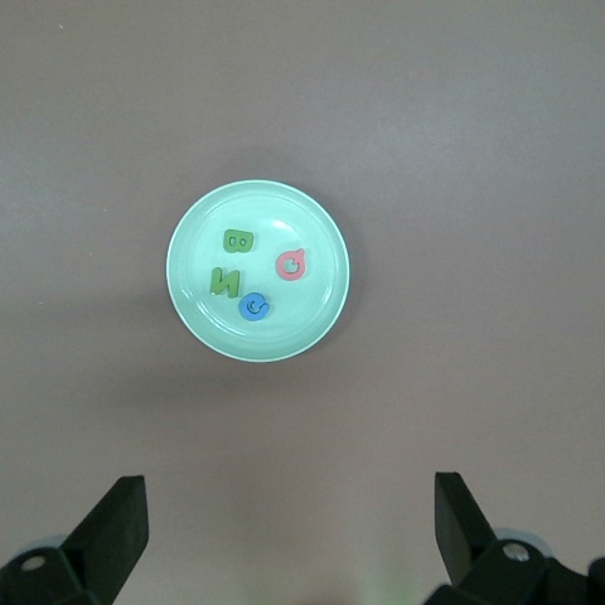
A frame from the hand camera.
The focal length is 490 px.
Q1. Straight-line distance, gripper fingertips to the green plate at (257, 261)? (Unit: centimetres) No need to be exact.
A1. 40

